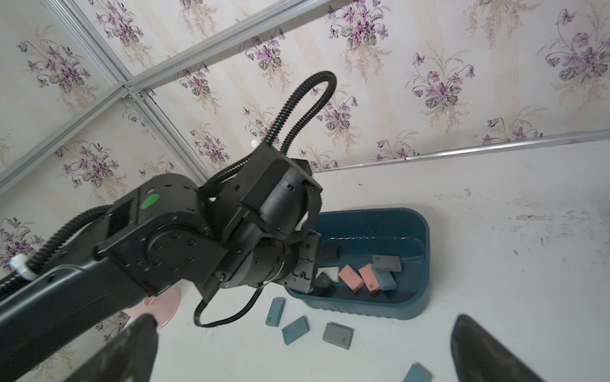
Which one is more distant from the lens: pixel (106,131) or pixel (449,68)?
pixel (106,131)
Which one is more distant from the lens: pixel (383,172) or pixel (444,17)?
pixel (383,172)
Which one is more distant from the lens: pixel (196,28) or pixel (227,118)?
pixel (227,118)
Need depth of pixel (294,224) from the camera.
about 10.7 inches
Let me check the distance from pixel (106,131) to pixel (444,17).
about 32.8 inches
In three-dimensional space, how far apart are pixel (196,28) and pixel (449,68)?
about 21.6 inches
